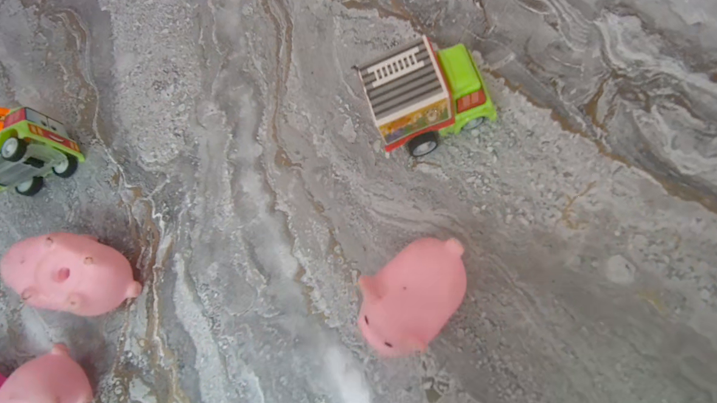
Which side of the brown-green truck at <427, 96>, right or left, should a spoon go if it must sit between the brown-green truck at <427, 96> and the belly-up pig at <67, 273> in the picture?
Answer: left
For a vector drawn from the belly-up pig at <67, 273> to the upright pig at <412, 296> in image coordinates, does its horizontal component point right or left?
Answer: right
